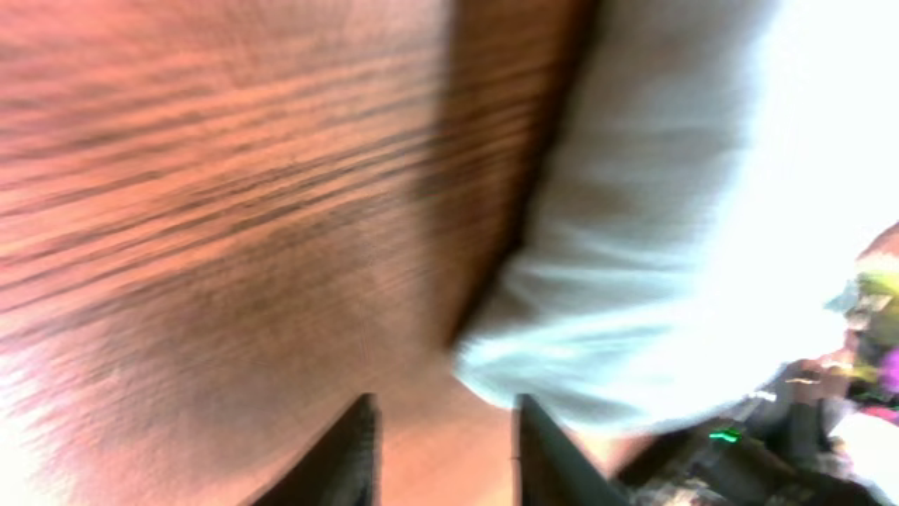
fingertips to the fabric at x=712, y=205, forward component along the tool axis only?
approximately 0.9 cm
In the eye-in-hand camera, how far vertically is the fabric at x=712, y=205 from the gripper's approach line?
up by 4.3 cm
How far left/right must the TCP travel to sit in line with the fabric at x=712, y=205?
right by 5.0 cm
